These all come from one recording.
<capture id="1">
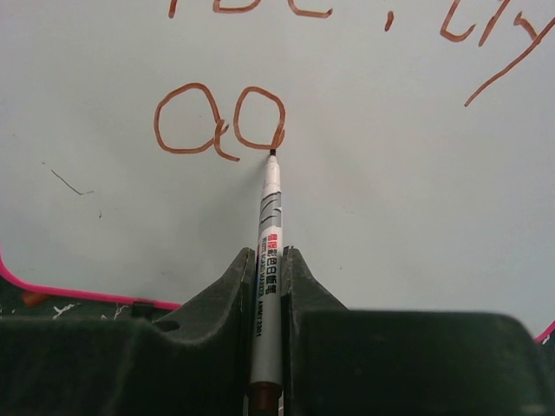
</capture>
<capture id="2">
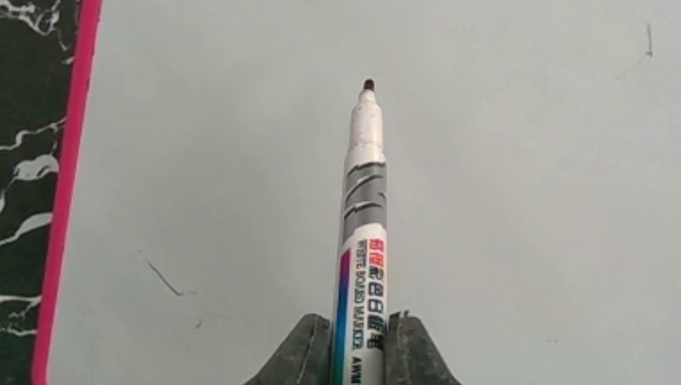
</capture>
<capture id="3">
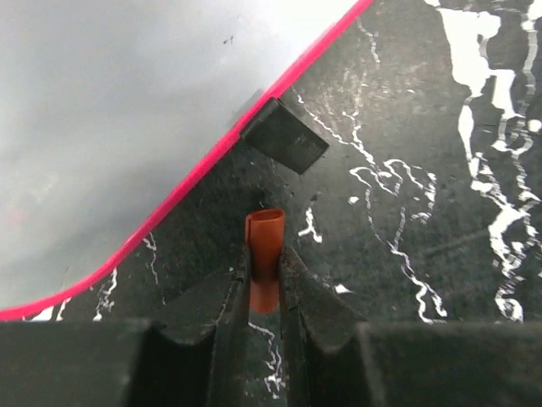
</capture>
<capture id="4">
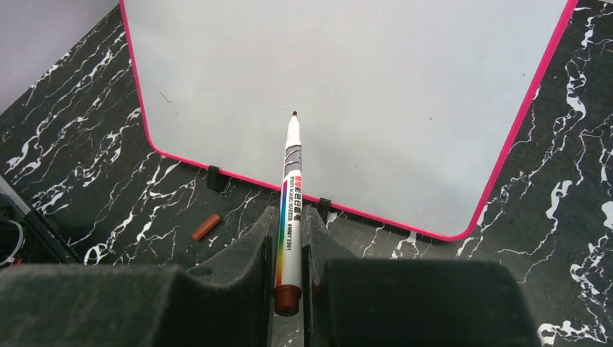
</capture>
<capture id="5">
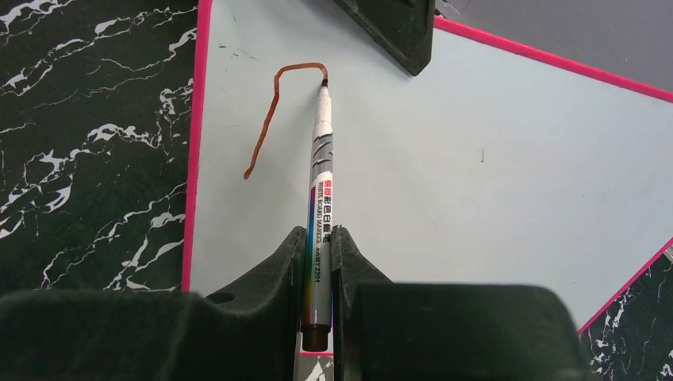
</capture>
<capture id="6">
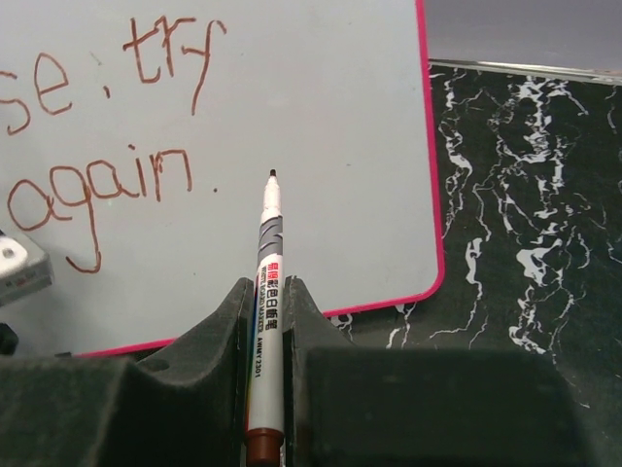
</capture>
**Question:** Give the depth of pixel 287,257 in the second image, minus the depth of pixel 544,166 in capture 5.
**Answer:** 2.3 inches

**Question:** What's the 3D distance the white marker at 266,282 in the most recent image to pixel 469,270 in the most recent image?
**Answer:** around 12.1 inches

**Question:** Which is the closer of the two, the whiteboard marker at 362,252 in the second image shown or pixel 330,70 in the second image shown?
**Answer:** the whiteboard marker at 362,252 in the second image shown

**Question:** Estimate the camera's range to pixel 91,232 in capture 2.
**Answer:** around 11.8 inches

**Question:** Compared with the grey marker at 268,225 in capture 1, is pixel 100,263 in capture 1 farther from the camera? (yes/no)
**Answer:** yes

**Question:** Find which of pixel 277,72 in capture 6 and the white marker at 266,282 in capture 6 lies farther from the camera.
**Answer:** pixel 277,72 in capture 6

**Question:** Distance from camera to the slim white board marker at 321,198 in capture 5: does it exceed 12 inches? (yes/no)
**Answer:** no

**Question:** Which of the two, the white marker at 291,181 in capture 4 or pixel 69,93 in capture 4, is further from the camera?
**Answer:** pixel 69,93 in capture 4

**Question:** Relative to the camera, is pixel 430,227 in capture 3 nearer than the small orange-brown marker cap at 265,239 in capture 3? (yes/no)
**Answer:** no

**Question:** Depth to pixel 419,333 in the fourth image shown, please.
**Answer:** around 1.2 inches

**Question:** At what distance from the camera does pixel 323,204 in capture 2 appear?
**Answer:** around 11.5 inches

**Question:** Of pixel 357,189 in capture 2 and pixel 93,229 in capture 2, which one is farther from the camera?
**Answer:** pixel 93,229 in capture 2

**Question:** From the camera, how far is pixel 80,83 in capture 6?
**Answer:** around 11.6 inches

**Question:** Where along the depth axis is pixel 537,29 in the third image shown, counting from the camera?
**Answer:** around 5.2 inches

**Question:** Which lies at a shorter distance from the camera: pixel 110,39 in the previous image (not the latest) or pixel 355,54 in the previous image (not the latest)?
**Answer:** pixel 355,54 in the previous image (not the latest)

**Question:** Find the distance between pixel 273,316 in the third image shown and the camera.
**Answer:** around 7.0 inches

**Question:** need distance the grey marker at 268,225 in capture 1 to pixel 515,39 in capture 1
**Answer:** around 6.0 inches

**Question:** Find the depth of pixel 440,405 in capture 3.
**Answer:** around 1.2 inches

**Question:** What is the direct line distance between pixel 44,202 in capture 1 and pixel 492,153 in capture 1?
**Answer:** around 10.0 inches

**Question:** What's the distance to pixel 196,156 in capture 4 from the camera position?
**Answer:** around 16.1 inches

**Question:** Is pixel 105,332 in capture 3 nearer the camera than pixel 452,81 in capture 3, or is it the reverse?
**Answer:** pixel 105,332 in capture 3

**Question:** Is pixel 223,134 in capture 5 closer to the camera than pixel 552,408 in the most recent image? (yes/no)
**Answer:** no

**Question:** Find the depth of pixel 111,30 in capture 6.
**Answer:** around 11.3 inches

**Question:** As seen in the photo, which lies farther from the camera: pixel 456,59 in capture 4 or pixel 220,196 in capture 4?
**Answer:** pixel 220,196 in capture 4

